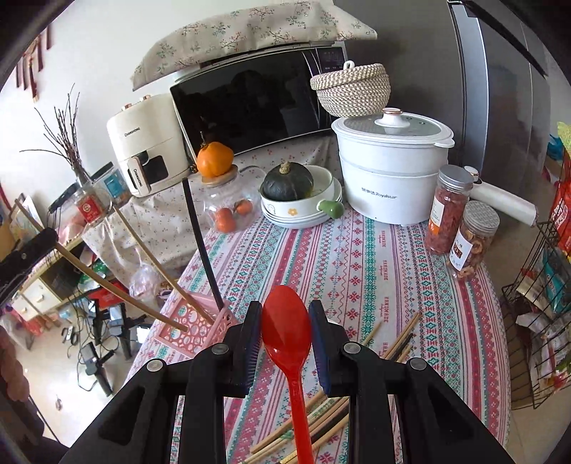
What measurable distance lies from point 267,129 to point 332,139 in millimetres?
206

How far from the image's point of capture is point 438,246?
307 millimetres

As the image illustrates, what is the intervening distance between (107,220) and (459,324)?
0.920 metres

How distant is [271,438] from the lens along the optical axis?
0.185 m

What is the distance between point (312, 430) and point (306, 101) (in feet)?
2.131

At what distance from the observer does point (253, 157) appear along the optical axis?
1.859 feet

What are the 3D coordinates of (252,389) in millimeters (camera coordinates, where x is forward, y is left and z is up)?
(241, 44, -178)

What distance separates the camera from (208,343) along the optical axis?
0.640 ft

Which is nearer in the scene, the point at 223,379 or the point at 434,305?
the point at 223,379

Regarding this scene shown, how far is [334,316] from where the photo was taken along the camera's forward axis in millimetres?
294

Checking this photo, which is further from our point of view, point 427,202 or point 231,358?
point 427,202

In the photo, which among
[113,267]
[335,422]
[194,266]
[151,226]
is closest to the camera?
[335,422]

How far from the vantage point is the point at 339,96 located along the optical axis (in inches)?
13.30

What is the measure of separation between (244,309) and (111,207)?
24.30 inches

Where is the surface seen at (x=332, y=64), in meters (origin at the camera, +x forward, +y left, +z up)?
(0.394, -0.114, 0.469)

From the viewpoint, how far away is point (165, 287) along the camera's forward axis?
27.22 inches

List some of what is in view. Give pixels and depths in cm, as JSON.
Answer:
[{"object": "red plastic spoon", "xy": [285, 328], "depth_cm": 10.6}]

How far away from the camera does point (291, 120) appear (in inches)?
19.66
